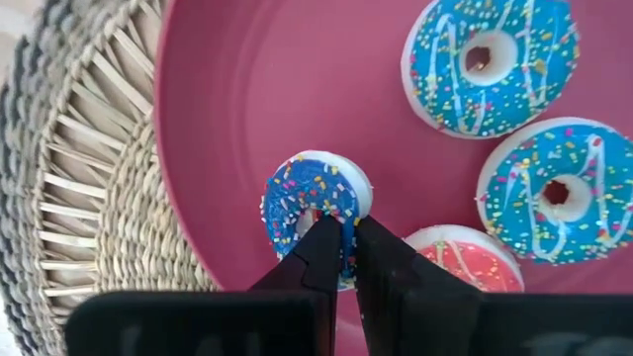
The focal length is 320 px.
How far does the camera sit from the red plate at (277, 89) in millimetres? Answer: 122
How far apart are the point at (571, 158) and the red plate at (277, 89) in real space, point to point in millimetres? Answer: 100
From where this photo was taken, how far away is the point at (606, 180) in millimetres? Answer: 96
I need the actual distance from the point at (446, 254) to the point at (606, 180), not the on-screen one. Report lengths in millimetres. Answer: 52
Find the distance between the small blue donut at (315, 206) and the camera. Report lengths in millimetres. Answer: 102
